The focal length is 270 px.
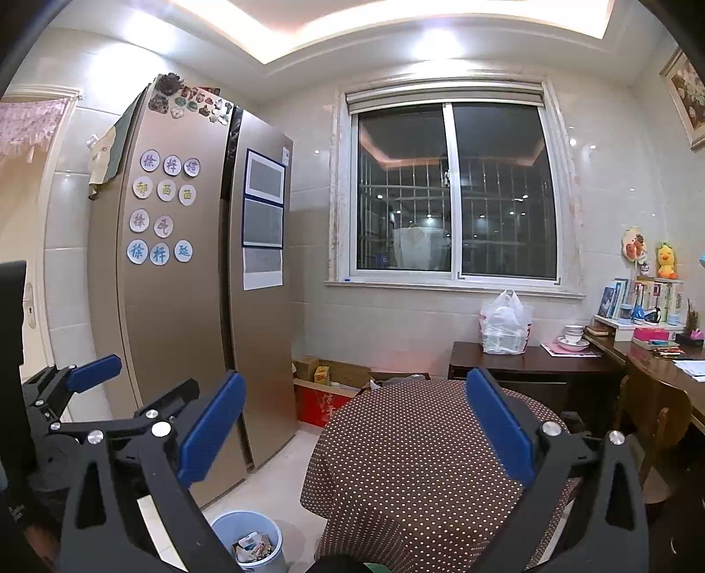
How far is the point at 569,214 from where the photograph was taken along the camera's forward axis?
116.0 cm

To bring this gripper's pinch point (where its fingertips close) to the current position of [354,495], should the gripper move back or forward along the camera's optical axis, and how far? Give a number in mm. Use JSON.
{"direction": "forward", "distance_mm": 244}

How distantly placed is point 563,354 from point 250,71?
276.1 centimetres

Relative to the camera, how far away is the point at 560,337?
1201mm

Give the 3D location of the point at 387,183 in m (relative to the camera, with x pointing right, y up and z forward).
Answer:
(0.209, 0.728, 1.686)

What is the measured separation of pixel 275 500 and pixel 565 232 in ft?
6.736

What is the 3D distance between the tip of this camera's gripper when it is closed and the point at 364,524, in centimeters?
43.2

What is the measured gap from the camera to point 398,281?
1614mm

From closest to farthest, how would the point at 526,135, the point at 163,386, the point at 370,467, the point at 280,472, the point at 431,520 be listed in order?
the point at 431,520, the point at 370,467, the point at 163,386, the point at 280,472, the point at 526,135

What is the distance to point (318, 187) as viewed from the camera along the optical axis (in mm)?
1749

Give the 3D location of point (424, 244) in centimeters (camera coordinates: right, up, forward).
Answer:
(42.3, 30.2, 162.2)

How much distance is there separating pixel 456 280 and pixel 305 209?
109.6 cm

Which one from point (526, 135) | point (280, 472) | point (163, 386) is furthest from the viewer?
point (526, 135)

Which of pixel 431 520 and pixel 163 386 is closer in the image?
pixel 431 520

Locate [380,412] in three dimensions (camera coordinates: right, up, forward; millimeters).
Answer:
(62, -295, 629)

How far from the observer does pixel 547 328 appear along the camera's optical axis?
1.243 meters

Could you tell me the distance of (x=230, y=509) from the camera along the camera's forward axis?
79.8cm

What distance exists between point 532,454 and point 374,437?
530 millimetres

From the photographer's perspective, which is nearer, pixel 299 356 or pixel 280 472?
pixel 280 472

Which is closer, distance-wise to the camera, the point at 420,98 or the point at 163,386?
the point at 163,386

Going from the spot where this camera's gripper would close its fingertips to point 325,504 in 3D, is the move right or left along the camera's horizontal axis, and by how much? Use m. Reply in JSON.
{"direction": "left", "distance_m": 0.067}

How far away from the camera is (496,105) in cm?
129.8

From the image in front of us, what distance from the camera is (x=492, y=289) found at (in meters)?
1.352

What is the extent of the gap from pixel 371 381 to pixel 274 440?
626 mm

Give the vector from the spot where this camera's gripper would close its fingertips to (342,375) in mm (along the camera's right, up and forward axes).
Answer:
(-85, -492, 1582)

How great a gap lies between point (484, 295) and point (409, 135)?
3.776ft

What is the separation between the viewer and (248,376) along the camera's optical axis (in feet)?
3.668
